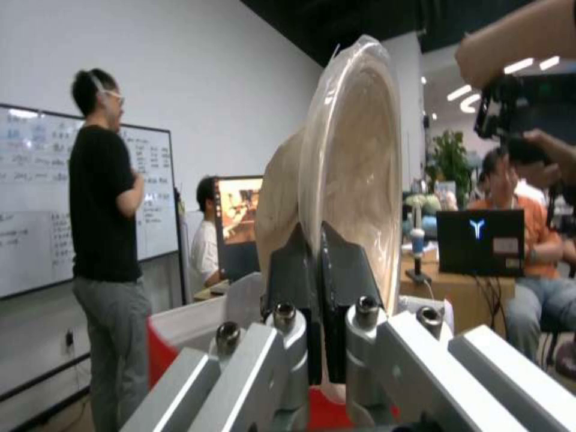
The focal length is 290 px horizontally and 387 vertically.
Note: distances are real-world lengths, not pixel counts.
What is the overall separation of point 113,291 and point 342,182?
4.595ft

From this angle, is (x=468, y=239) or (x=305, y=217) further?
(x=468, y=239)

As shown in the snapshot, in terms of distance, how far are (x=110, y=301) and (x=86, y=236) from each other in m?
0.256

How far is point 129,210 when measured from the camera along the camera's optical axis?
135.5cm

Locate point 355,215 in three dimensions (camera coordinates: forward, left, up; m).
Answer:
(0.202, -0.047, 0.001)

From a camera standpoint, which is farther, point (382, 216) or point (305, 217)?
point (382, 216)

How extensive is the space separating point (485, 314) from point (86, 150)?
2.145 metres

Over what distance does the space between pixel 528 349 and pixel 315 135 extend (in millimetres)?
1937

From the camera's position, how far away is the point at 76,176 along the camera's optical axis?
133.6 cm

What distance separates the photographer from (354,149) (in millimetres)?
191

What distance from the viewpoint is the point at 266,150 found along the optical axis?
3.994 metres

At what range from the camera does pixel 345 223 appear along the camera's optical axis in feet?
0.652

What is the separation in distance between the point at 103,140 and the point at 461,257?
1989 mm

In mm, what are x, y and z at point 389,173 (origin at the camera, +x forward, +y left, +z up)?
(202, -71, 23)

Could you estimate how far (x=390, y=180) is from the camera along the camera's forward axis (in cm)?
20.3

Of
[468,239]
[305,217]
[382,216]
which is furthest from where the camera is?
[468,239]

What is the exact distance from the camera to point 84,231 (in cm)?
132.7

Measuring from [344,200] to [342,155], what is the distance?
2.3 cm

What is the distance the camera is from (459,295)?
1.659 metres

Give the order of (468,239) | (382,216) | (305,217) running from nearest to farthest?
(305,217), (382,216), (468,239)

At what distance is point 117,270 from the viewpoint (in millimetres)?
1346

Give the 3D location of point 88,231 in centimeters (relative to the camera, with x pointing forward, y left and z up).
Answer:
(132.3, 91.0, -4.8)
